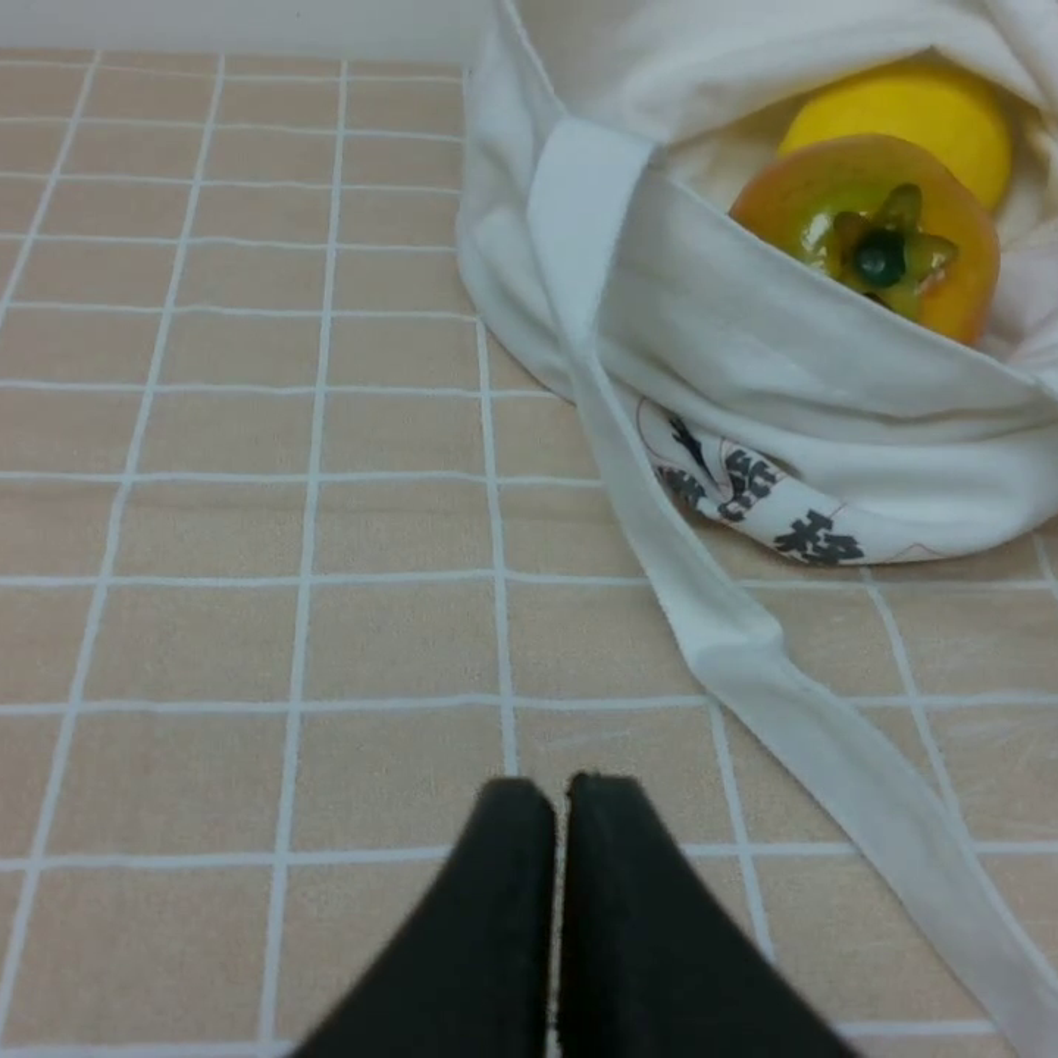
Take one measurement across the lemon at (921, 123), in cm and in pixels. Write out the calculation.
True size ≈ 6.3 cm
Opposite edges: (815, 93), (1012, 149)
Size in the image = sqrt((1012 - 815)^2 + (149 - 93)^2) = 205 px
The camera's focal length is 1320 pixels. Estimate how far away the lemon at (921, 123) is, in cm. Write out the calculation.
Distance from the camera = focal length * true size / size in the image = 1320 * 6.3 / 205 = 40.6 cm
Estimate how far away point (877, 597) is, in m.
0.336
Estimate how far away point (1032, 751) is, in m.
0.305
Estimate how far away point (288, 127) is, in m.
0.498
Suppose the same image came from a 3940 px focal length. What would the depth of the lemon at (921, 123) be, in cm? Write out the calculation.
Distance from the camera = focal length * true size / size in the image = 3940 * 6.3 / 205 = 121.1 cm
